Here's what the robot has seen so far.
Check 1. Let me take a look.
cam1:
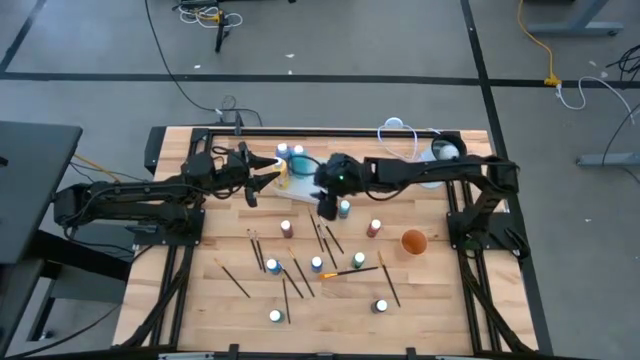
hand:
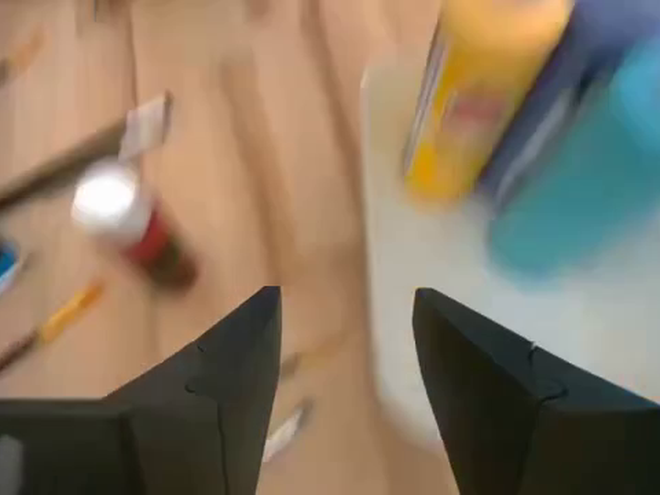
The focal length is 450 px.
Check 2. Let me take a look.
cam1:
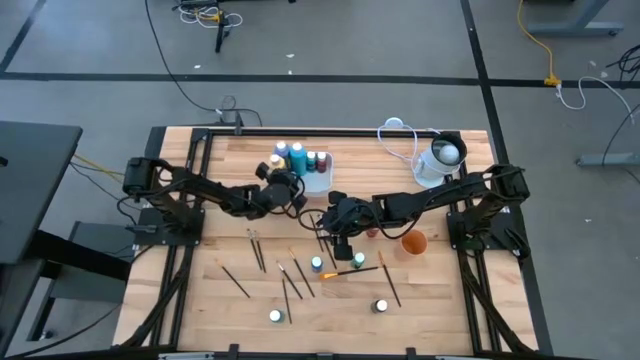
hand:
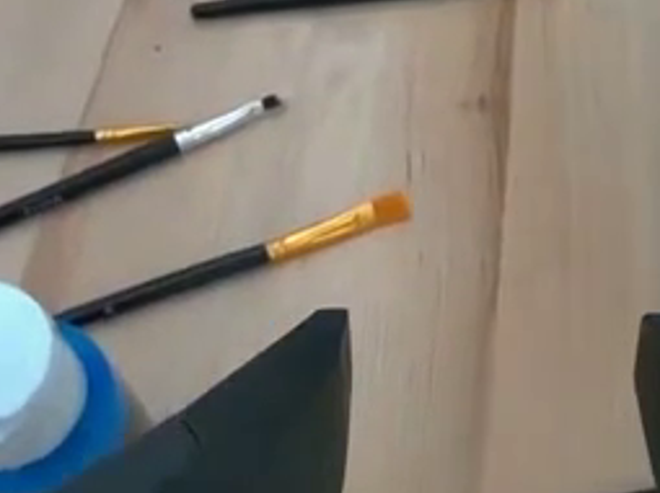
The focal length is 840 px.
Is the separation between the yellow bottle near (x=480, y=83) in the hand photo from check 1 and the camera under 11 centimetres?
Nope.
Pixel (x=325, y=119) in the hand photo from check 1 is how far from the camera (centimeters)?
32.5 centimetres.
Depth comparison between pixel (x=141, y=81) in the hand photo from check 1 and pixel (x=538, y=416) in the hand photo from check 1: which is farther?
Pixel (x=141, y=81) in the hand photo from check 1.
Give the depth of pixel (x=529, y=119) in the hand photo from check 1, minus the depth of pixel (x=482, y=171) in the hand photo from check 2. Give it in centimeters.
-4.3 centimetres.
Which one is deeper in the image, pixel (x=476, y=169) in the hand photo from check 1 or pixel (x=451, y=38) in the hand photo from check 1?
Pixel (x=476, y=169) in the hand photo from check 1.
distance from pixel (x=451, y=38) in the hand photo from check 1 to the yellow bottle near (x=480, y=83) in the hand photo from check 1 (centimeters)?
2.5 centimetres.
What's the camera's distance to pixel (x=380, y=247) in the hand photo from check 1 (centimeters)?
28.7 centimetres.
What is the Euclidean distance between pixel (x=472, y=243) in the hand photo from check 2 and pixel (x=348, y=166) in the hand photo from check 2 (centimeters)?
4.8 centimetres.
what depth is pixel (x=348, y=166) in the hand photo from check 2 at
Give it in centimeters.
27.1 centimetres.
